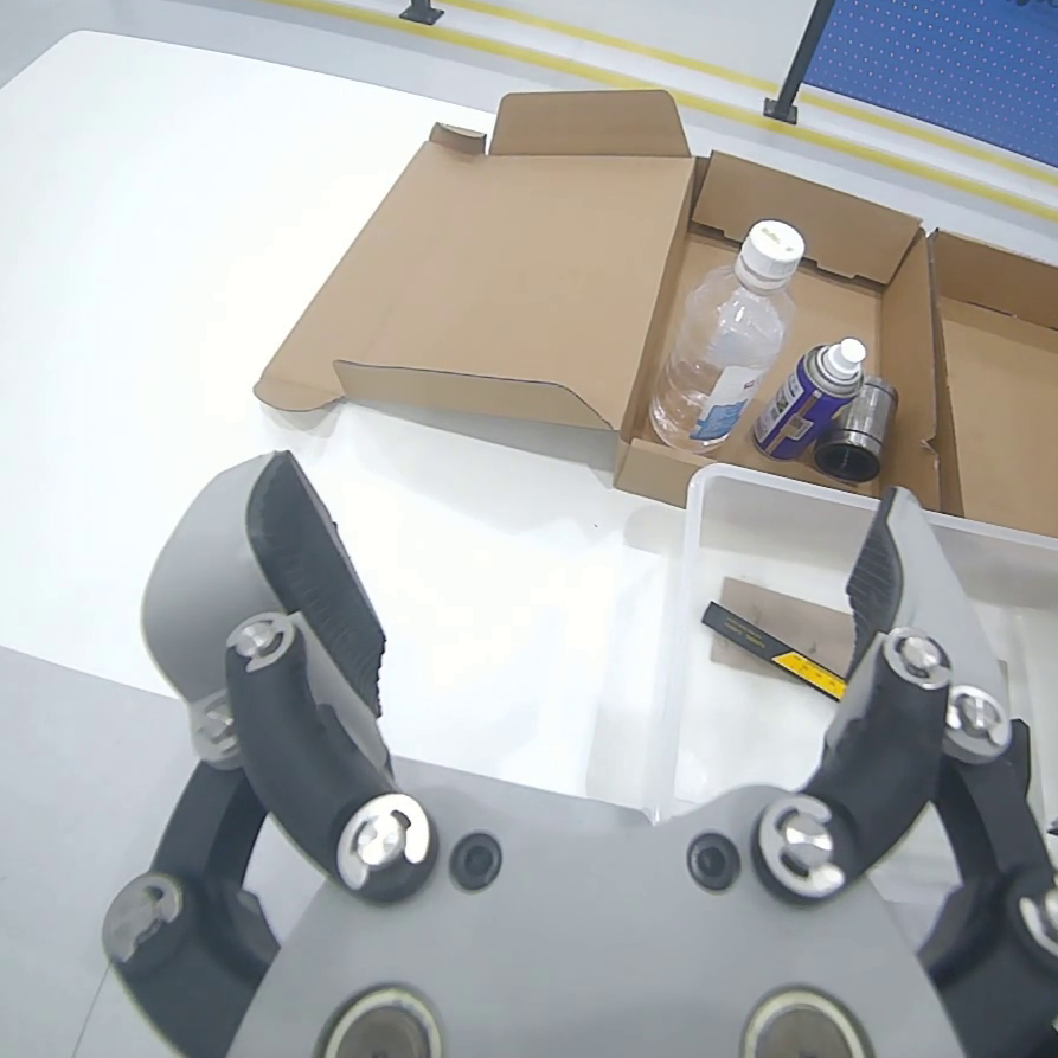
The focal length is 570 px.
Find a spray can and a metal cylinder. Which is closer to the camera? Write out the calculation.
Spray can: pixel (828, 372), depth ≈ 36.3 cm
Metal cylinder: pixel (850, 450), depth ≈ 41.1 cm
Compare the depths: 36.3 < 41.1
Answer: spray can
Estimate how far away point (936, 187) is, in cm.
213.8
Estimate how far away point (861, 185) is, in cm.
207.5
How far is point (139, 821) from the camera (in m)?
0.287
